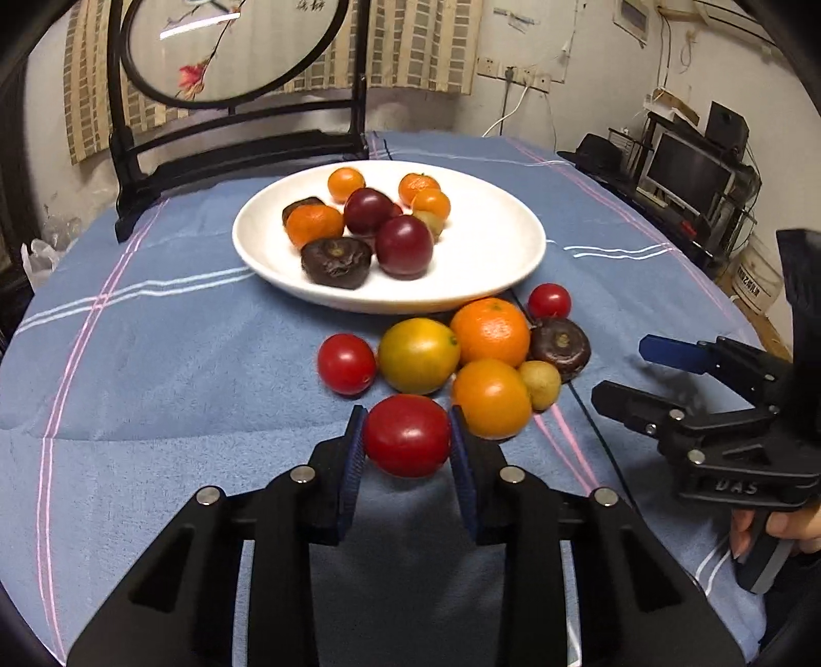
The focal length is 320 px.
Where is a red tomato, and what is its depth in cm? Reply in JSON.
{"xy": [406, 434], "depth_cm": 10.0}
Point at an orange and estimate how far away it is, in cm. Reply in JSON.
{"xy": [491, 394], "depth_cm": 13.0}
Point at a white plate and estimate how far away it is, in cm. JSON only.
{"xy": [491, 244], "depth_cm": 26.3}
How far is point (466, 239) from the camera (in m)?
0.268
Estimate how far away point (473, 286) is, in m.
0.218
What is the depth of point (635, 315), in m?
0.226
